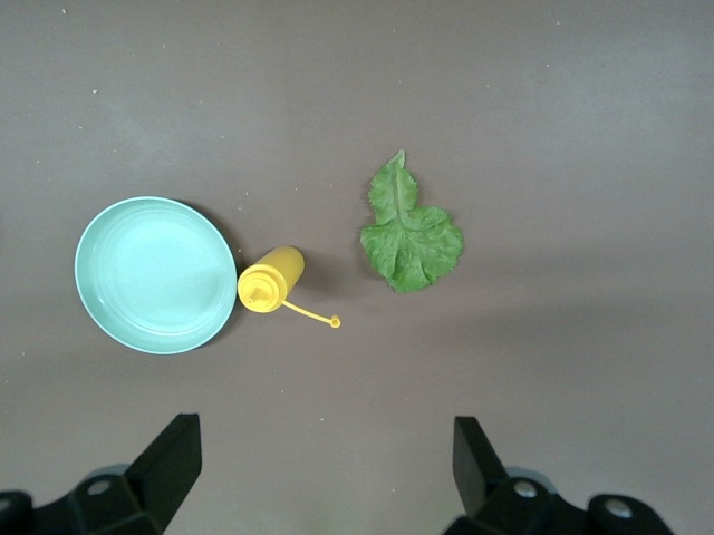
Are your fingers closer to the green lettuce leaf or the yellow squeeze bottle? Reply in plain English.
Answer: Comparing distances from the fingertips to the green lettuce leaf and to the yellow squeeze bottle, the shorter one belongs to the yellow squeeze bottle.
